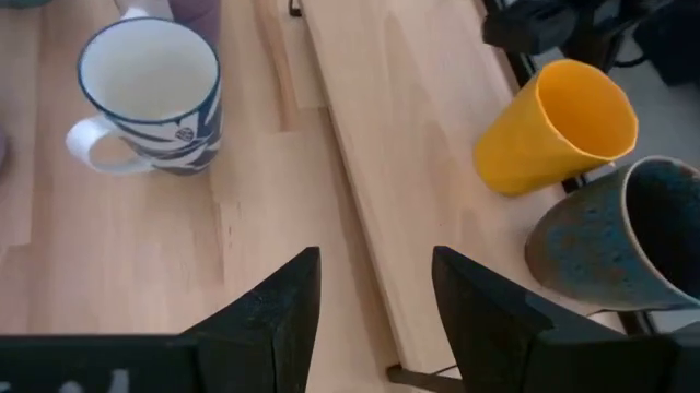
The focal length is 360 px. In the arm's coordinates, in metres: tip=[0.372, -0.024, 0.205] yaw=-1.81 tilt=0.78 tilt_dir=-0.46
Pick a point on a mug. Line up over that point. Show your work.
Mug: pixel (614, 246)
Spot straight below the gripper: (307, 315)
Error right in the picture ≈ 0.174 m
Error up in the picture ≈ 0.033 m
Picture right, in the arm's axes = (cos(yaw), sin(yaw)) = (cos(-1.81), sin(-1.81)) = (-0.237, -0.972)
Picture up, in the arm's axes = (-sin(yaw), cos(yaw)) = (0.972, -0.237)
Move = error right · picture right + error up · picture up = 0.174 · (-0.237, -0.972) + 0.033 · (0.972, -0.237) = (-0.009, -0.177) m
New position = tip + move = (0.372, -0.024) + (-0.009, -0.177) = (0.363, -0.201) m
Length of the move = √((-0.009)² + (-0.177)²) = 0.177 m
Lined up to begin with (within 0.02 m)? 0.177 ≥ 0.02, so no
